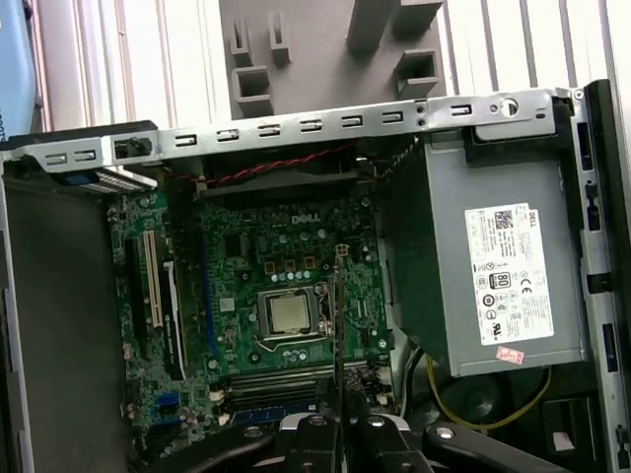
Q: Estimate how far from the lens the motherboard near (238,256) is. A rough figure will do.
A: 0.36 metres
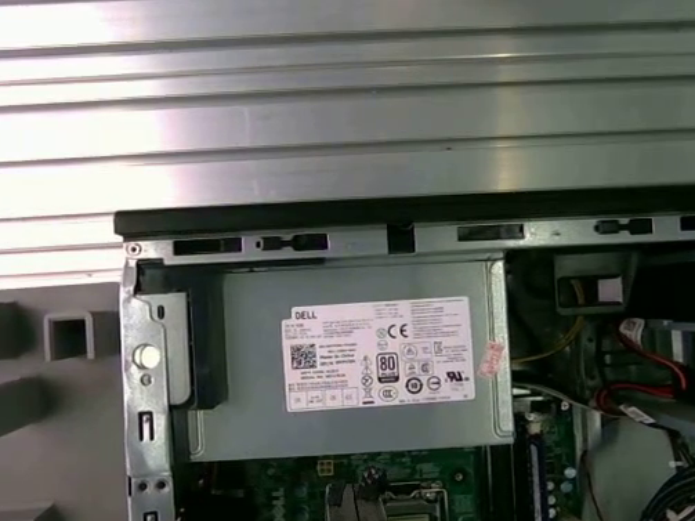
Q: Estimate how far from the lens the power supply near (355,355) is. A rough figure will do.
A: 0.22 metres
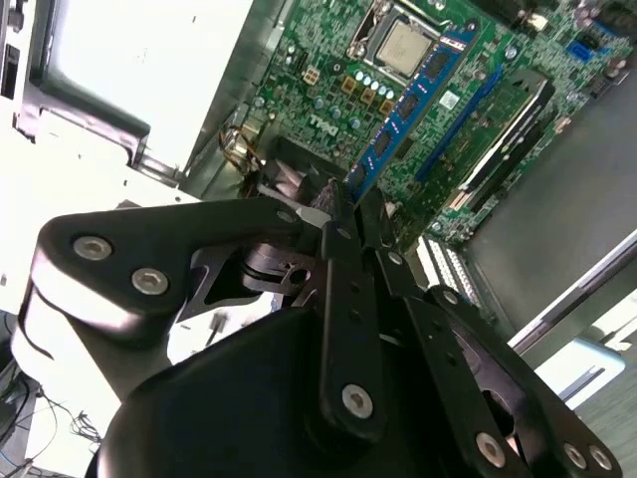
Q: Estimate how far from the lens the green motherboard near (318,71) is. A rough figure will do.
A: 0.32 metres
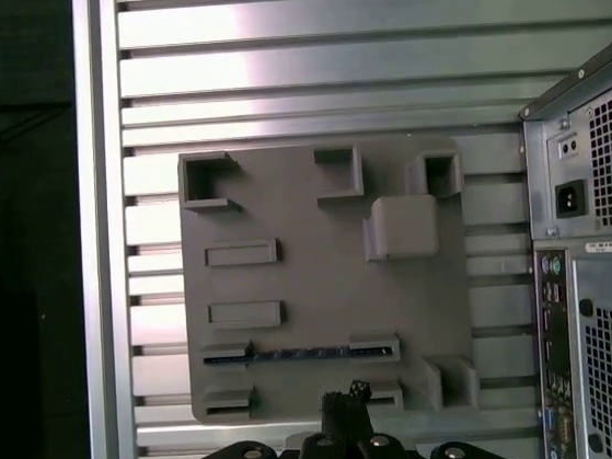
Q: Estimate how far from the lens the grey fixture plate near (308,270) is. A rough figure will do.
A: 0.33 metres
